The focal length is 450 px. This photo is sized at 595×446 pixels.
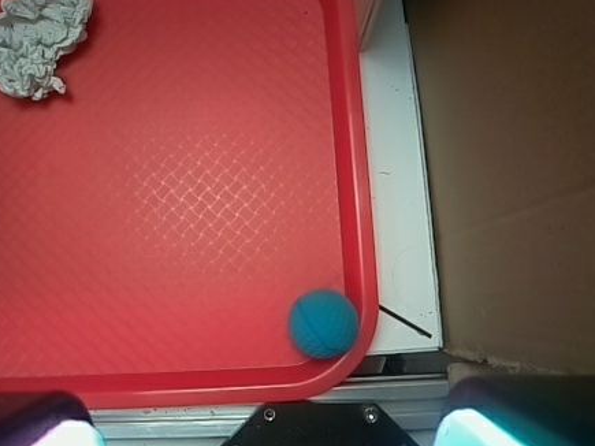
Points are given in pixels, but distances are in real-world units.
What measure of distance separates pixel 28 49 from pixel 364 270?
0.843ft

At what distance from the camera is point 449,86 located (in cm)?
26.2

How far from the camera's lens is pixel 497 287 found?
220 mm

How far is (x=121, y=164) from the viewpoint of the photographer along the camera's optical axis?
282mm

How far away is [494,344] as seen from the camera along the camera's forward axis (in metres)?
0.222

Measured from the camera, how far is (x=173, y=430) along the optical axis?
0.259 meters

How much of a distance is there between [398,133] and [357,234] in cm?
7.6

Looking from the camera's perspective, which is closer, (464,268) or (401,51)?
(464,268)

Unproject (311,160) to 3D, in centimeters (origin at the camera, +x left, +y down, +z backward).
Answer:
(-0.9, -3.9, -29.1)

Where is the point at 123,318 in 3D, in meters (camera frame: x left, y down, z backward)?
(0.106, 0.058, -0.266)

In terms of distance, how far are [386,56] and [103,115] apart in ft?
0.628

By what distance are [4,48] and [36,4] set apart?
0.039m

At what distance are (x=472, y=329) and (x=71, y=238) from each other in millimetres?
242

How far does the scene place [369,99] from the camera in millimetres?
307

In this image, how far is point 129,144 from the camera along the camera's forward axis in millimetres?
285

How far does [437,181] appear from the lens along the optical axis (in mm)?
285

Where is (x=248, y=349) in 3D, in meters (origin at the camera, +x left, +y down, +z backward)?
(0.029, 0.076, -0.268)

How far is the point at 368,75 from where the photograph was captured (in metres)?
0.310

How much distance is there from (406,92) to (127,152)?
186mm
